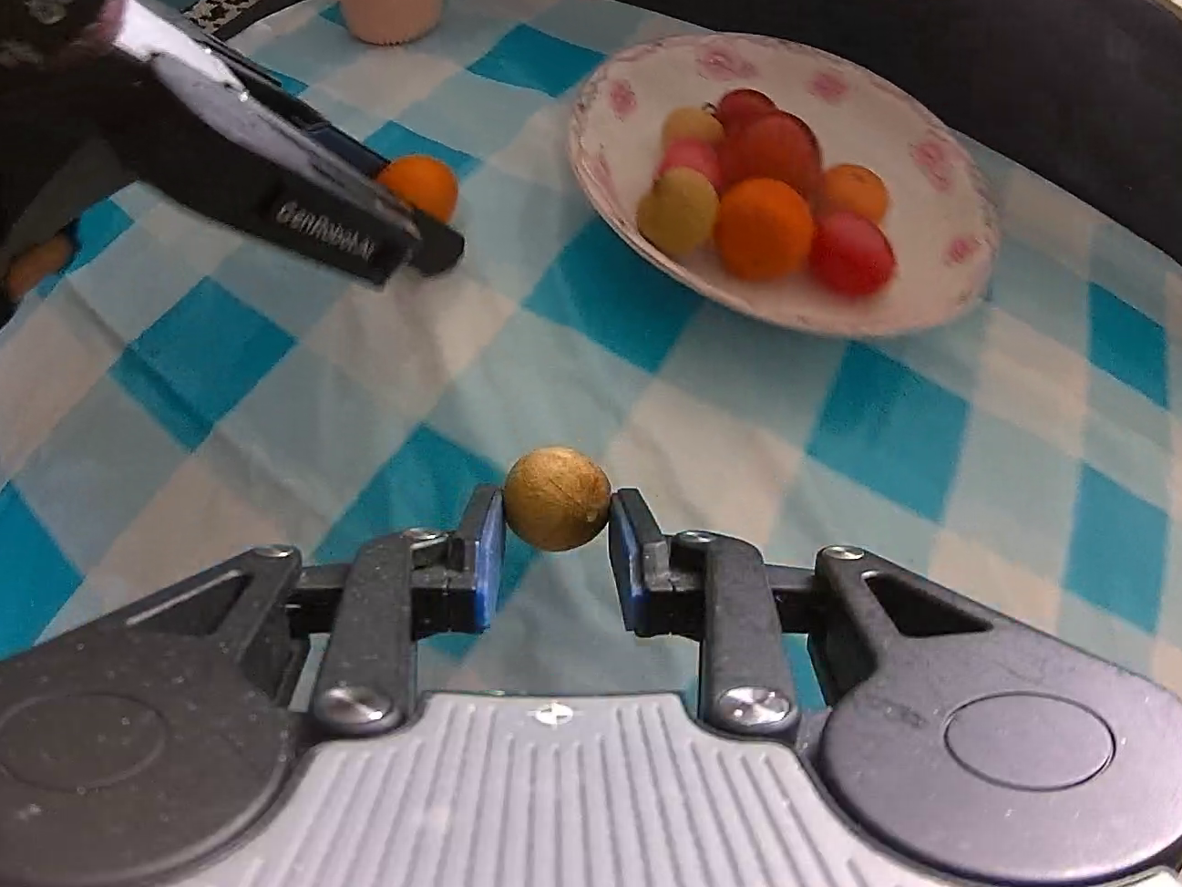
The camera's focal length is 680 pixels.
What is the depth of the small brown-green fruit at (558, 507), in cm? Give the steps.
Physical span: about 2.1 cm
Endpoints: (550, 446), (565, 551)
Apparent span = sqrt((565 - 550)^2 + (551 - 446)^2) = 106 px
Depth = focal length * physical span / apparent span = 680 * 2.1 / 106 = 13.5 cm
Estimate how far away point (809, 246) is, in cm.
21.6
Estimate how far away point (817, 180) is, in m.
0.233
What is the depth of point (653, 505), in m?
0.193
